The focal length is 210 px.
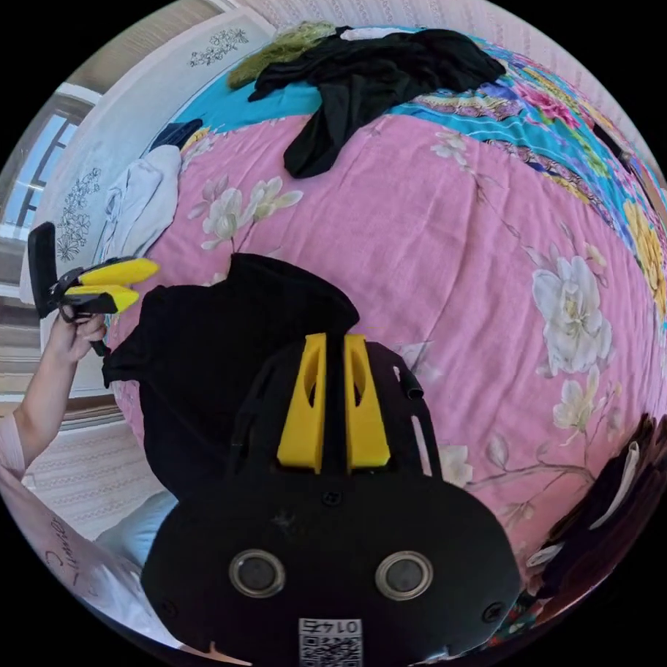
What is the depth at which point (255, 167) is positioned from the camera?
0.221 metres

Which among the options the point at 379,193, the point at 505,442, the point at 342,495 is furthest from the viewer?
the point at 379,193

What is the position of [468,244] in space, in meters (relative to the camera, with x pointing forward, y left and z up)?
(0.143, -0.114, 0.075)

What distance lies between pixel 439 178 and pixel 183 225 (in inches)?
14.67

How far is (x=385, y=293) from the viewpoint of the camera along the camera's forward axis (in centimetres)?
16.4

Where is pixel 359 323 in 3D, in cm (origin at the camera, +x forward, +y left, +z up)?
(17.0, -2.1, 0.8)

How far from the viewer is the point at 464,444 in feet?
0.457

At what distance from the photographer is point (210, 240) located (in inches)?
9.39

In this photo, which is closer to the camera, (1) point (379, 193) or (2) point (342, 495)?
(2) point (342, 495)

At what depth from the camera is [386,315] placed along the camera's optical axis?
0.537ft

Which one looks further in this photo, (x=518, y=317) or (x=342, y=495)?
(x=518, y=317)

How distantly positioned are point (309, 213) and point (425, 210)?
0.112m

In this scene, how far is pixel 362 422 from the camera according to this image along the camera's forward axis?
2.74 inches

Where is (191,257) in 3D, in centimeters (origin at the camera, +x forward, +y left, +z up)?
(25.1, 21.0, 11.3)

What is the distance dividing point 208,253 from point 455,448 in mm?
360

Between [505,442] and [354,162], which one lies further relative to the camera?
[354,162]

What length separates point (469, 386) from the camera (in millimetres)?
141

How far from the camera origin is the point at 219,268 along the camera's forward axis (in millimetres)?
232

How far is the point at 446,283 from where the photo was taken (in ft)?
0.488

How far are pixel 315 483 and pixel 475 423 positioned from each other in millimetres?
156

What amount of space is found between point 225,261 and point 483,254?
277 millimetres

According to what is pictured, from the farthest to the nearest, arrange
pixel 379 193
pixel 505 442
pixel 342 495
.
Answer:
1. pixel 379 193
2. pixel 505 442
3. pixel 342 495

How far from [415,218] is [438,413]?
16.8cm
